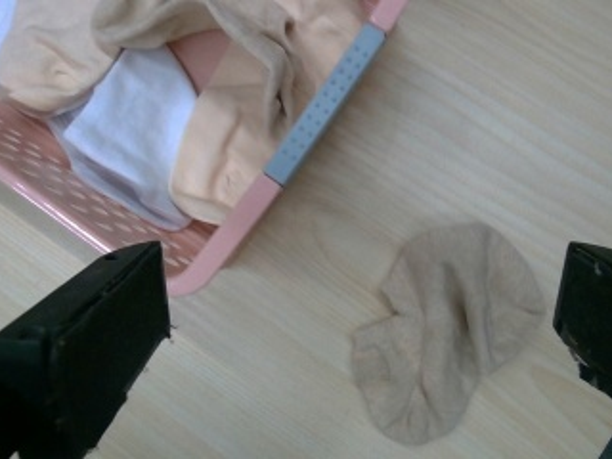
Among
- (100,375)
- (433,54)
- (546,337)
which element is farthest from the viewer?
(433,54)

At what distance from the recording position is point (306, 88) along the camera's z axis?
0.248m

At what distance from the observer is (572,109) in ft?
0.807

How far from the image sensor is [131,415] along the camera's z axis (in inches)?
10.00

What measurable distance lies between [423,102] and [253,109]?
0.345ft

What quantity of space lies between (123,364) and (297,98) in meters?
0.187

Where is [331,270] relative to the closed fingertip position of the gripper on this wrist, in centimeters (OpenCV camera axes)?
(0.2, 1.8, 13.8)

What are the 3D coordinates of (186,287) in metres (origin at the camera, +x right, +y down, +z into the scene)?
(-0.049, 0.024, 0.172)

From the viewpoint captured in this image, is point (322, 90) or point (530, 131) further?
point (530, 131)

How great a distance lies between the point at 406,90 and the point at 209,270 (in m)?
0.167

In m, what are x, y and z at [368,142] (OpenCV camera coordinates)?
(0.039, -0.054, 0.255)

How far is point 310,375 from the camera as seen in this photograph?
246 millimetres

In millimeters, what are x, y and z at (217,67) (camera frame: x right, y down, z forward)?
(-55, -101, 263)

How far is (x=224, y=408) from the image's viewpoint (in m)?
0.249

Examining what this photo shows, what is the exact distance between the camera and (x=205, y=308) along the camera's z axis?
25.5 centimetres

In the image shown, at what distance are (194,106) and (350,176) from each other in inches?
4.13

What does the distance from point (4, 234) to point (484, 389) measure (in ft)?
1.020

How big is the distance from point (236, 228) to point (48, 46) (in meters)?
0.183

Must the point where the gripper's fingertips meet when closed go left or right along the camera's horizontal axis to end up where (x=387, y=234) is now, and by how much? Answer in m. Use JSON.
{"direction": "right", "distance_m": 0.035}

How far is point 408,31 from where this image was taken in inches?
10.20

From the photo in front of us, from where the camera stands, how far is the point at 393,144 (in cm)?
25.4

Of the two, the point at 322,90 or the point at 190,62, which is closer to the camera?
the point at 322,90

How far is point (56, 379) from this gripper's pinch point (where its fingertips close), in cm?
7.3

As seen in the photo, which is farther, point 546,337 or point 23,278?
point 23,278

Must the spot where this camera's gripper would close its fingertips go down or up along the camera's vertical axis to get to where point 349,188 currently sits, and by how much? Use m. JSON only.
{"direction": "up", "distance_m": 0.032}

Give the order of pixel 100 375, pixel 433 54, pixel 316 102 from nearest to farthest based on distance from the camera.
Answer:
1. pixel 100 375
2. pixel 316 102
3. pixel 433 54

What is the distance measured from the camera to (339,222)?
0.252 meters
